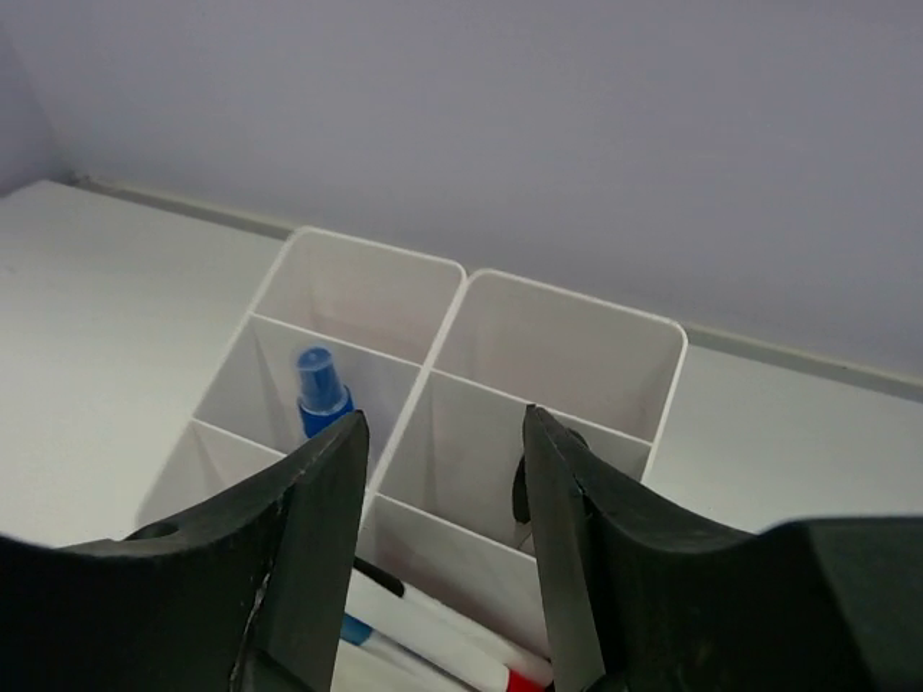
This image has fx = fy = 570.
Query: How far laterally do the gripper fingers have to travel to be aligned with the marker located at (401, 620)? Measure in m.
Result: 0.02 m left
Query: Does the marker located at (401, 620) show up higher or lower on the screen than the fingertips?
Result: lower
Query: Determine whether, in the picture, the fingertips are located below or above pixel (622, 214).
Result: below
